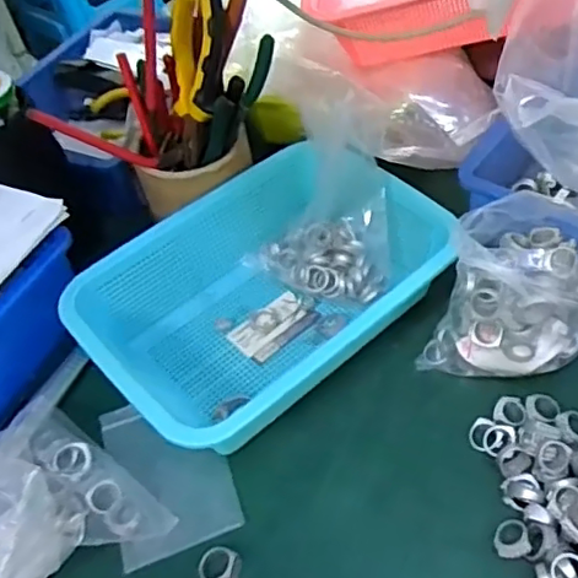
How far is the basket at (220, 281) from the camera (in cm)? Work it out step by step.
Endpoints: (134, 410), (409, 185)
Real span ≈ 28.1 cm
Span in pixels = √((409 − 134)² + (410 − 185)²) = 355 px
Focal length ≈ 680 px
Depth = focal length × real span ÷ span in pixels = 680 × 28.1 ÷ 355 = 53.8 cm
